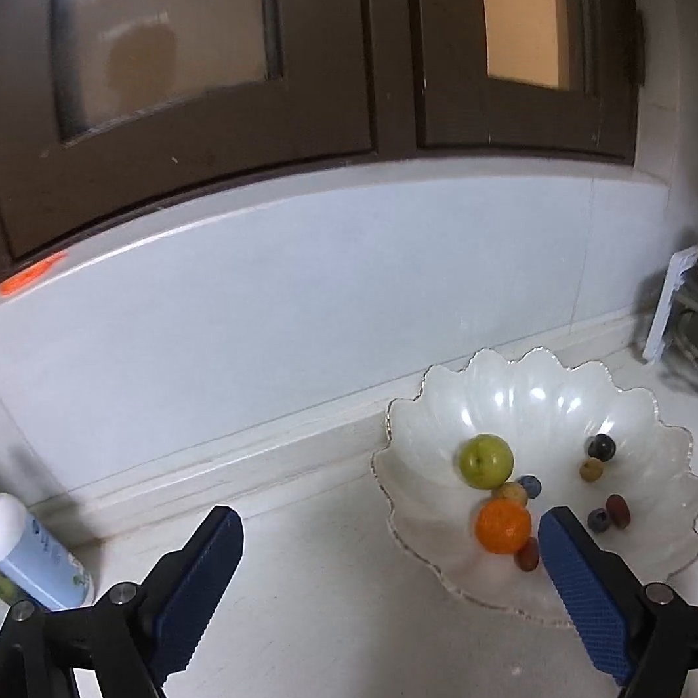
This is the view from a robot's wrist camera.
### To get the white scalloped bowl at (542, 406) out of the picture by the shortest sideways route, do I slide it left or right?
right

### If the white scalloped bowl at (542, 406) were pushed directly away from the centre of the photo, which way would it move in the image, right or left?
right

